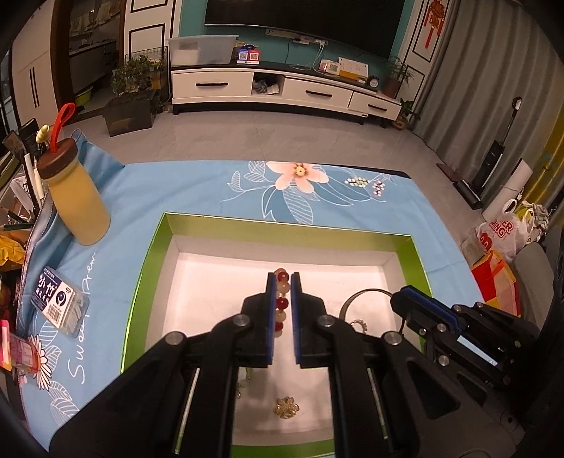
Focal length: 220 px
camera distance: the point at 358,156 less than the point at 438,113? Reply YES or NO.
YES
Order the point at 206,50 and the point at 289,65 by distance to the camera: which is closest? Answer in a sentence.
Comparing the point at 206,50 and the point at 289,65, the smaller distance from the camera belongs to the point at 206,50.
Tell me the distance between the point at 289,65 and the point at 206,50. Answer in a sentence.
Measured point to point, the point at 289,65 and the point at 206,50 are 0.74 m apart.
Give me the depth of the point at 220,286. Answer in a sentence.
The depth at the point at 220,286 is 0.23 m.
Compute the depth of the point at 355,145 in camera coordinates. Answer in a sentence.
Looking through the camera, the point at 355,145 is about 1.54 m away.
